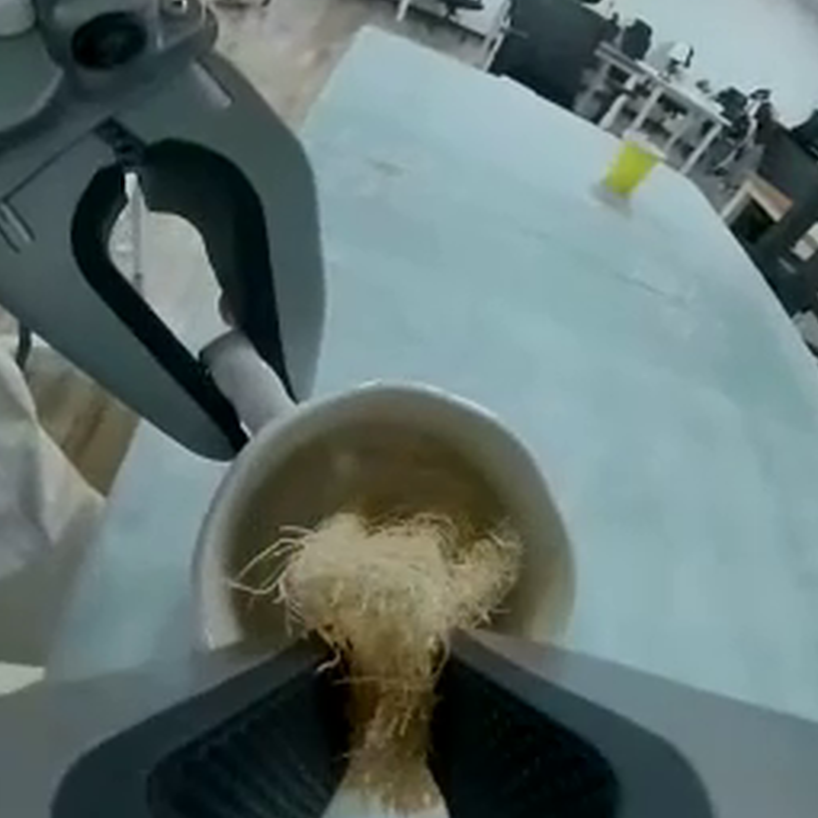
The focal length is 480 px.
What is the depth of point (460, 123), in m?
0.593
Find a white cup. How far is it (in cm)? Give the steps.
Location: (383, 447)
Opposite edges: (219, 490), (546, 490)
Size in pixels = 546 - 219 = 327 px
True size: about 8.0 cm
Distance from the camera = focal length * true size / size in pixels = 480 * 8.0 / 327 = 11.7 cm
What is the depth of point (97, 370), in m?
0.113
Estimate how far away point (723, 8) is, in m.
3.684
